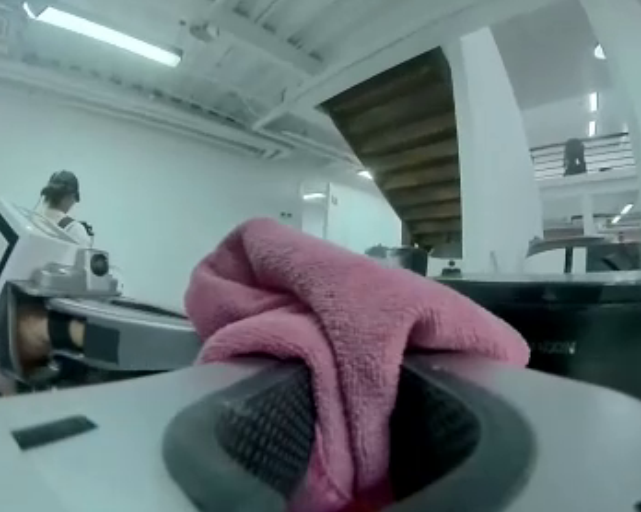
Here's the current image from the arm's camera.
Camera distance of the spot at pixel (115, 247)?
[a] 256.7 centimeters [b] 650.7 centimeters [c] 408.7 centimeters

a

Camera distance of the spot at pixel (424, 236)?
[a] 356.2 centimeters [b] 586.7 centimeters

a

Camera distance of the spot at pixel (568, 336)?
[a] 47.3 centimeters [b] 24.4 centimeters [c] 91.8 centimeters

b

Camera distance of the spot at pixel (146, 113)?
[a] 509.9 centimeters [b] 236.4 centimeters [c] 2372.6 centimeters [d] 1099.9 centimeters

b

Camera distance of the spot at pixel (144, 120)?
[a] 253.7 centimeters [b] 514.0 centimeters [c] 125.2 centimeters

a

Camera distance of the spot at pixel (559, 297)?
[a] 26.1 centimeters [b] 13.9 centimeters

a

